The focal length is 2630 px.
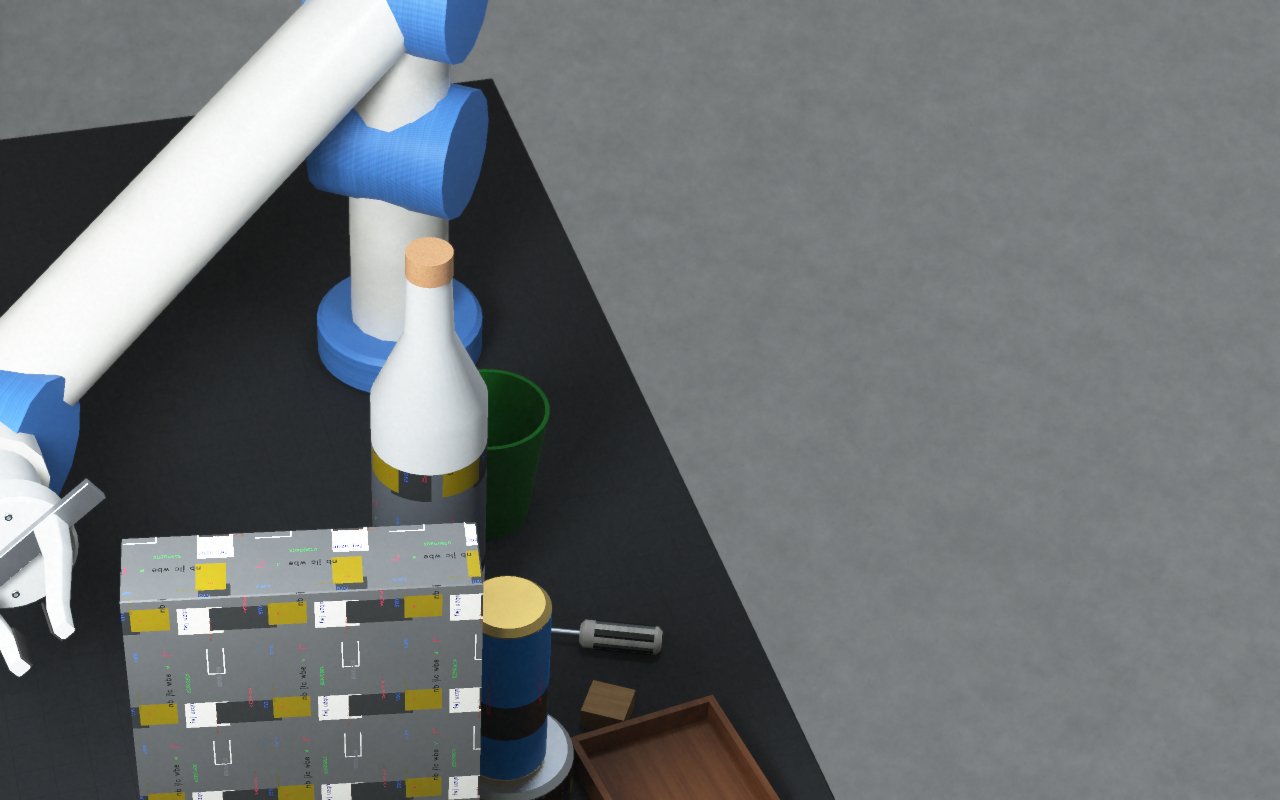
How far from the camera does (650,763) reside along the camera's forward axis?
170.6cm

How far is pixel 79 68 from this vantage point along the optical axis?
3722 millimetres

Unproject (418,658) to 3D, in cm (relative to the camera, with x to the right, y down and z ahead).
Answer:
(-12.3, 14.3, 145.4)

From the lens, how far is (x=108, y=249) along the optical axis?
169.6 centimetres

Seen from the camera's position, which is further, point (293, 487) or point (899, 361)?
point (899, 361)

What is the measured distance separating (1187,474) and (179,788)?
6.286 ft

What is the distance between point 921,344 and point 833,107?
1.775ft

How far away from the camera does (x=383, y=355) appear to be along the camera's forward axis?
1961mm

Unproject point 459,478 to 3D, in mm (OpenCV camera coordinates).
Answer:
(-117, 51, 1699)

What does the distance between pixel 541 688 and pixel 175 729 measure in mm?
242

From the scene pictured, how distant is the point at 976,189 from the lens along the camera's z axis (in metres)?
3.61

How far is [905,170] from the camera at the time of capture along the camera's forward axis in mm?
3634

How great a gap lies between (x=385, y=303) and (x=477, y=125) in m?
0.15

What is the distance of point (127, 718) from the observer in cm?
171.6

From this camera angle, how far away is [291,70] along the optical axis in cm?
175.1

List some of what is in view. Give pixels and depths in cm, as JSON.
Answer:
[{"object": "screwdriver", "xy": [617, 636], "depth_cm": 177.2}, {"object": "block", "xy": [606, 705], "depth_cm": 172.6}]

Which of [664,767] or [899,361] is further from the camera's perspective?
[899,361]
